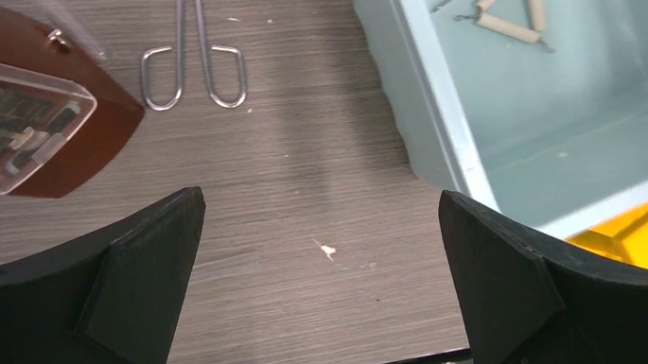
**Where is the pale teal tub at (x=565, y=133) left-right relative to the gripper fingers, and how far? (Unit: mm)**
right: 209

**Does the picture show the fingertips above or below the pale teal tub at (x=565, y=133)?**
below

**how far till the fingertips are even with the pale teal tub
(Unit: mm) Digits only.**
151

